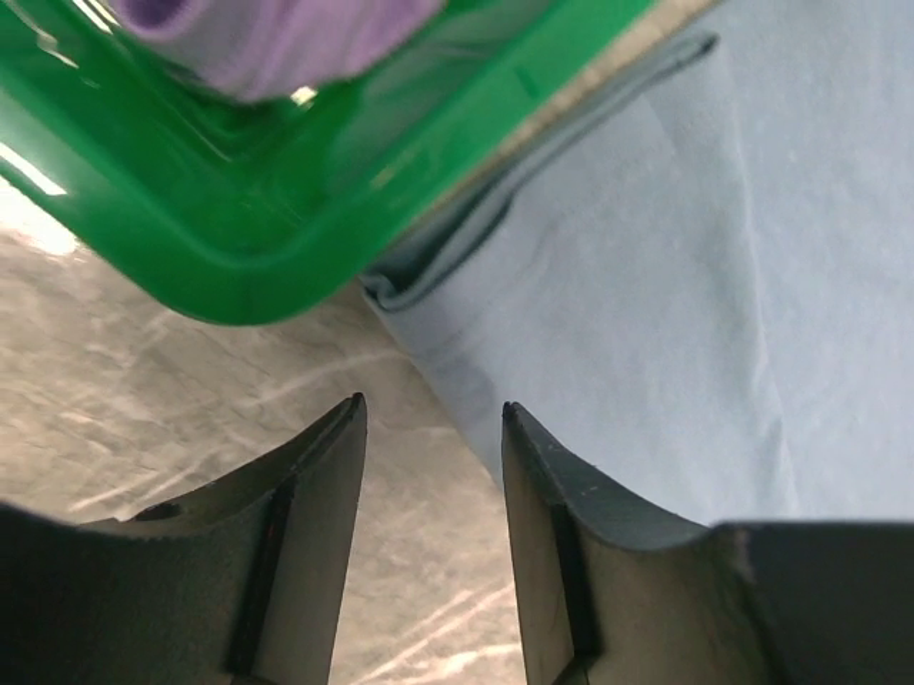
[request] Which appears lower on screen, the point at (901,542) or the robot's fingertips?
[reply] The point at (901,542).
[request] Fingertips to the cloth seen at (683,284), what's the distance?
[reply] 112mm.
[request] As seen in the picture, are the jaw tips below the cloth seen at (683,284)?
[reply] Yes.
